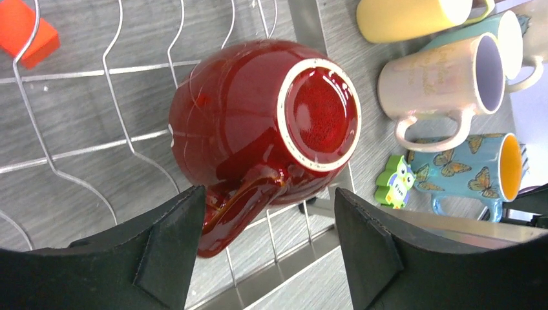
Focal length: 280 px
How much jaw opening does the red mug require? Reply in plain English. Around 4.1 inches, I'd say.
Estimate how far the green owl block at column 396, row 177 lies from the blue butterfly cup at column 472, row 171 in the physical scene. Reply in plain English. It's about 3.5 inches.
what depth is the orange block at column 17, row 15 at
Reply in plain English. 6.0 inches.
